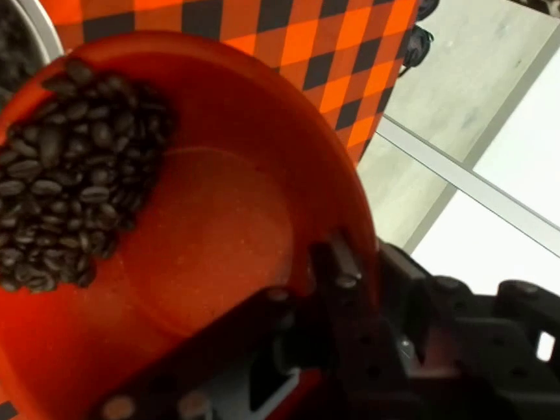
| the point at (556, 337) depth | 0.11 m |
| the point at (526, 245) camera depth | 2.76 m |
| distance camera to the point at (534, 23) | 2.90 m |
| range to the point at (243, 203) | 0.20 m |
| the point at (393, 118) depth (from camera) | 2.49 m |
